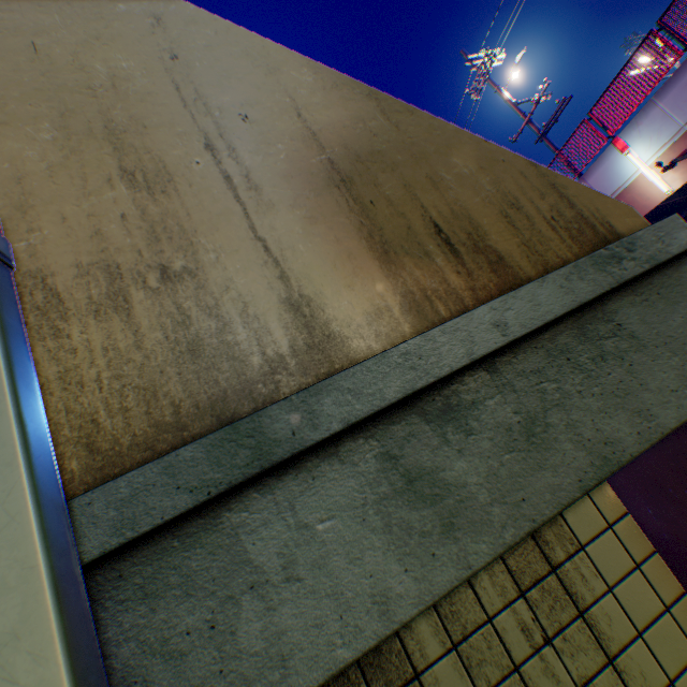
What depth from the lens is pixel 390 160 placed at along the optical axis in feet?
5.96

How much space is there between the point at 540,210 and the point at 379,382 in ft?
4.39

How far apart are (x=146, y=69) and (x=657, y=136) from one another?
14.3m

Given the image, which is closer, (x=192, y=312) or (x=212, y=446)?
(x=212, y=446)

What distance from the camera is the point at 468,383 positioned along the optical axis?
1343mm

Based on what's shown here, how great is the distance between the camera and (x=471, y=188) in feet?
5.89

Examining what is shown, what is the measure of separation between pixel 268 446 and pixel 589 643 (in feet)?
3.92

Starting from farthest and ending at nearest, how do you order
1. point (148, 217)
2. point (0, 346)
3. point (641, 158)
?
point (641, 158)
point (148, 217)
point (0, 346)

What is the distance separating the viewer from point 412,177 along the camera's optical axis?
5.85 feet

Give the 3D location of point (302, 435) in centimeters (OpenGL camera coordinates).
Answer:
(-14, -30, -114)

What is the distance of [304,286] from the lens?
1479 mm

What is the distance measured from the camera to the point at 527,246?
5.52ft

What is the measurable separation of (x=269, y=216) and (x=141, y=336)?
2.52 feet

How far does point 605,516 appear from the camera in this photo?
4.07ft

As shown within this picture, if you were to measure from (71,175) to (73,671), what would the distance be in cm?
183

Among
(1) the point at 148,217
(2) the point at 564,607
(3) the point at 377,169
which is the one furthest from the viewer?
(3) the point at 377,169

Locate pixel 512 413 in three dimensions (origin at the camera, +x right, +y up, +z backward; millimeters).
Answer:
(646, -269, -1313)

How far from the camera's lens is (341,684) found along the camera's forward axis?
0.99m

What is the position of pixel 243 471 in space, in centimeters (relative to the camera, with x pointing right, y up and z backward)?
(-31, -40, -108)

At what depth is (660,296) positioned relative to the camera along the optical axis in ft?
5.24

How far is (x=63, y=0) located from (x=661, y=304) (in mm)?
3690

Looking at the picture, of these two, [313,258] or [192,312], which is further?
[313,258]

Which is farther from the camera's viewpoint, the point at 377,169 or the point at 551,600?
the point at 377,169
